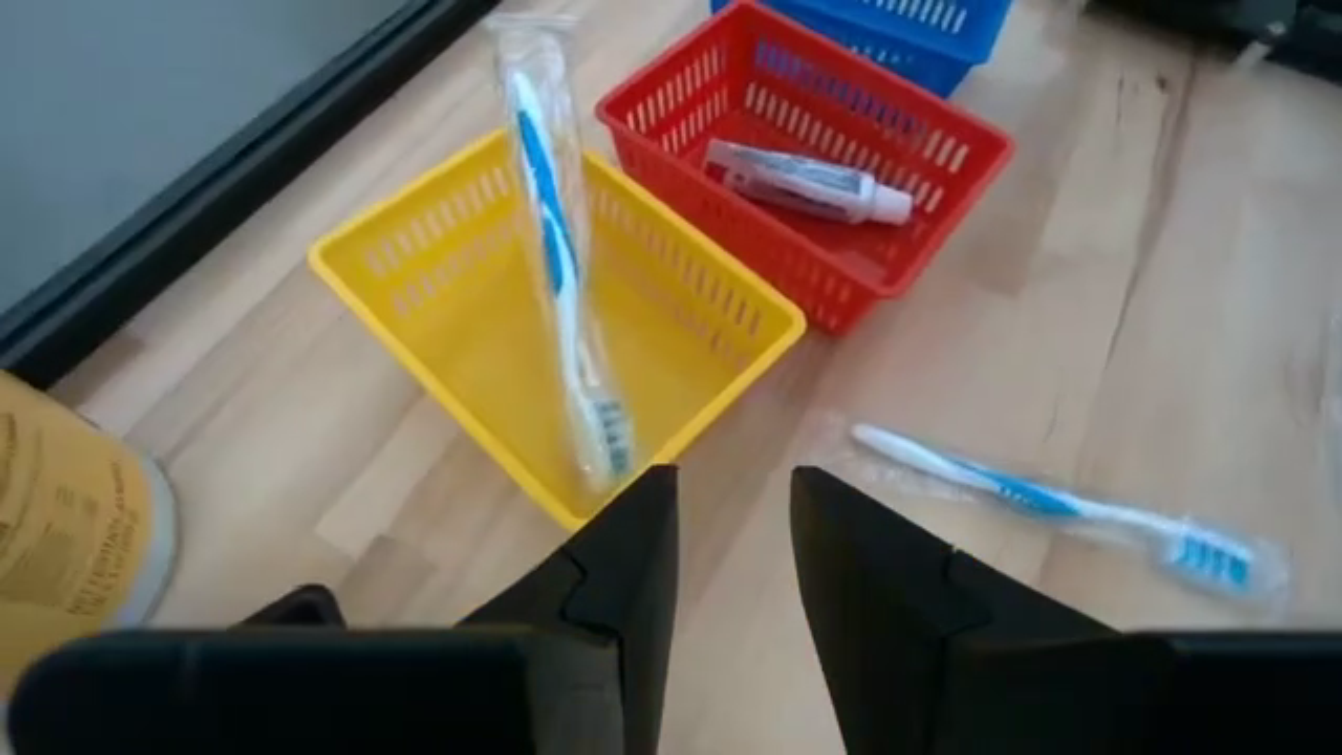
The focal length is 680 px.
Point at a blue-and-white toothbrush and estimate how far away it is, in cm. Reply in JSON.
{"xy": [558, 252], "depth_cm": 24.4}
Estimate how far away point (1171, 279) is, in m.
0.34
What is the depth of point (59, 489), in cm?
19.8
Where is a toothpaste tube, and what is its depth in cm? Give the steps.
Pixel: (806, 183)
Edges: (708, 161), (911, 211)
Span in pixels = sqrt((911 - 708)**2 + (211 - 161)**2) = 209 px
True span ~ 10.1 cm
Depth = focal length * true span / span in pixels = 680 * 10.1 / 209 = 32.9 cm
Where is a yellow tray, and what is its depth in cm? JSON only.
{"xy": [451, 261], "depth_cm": 29.2}
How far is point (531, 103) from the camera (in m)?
0.25
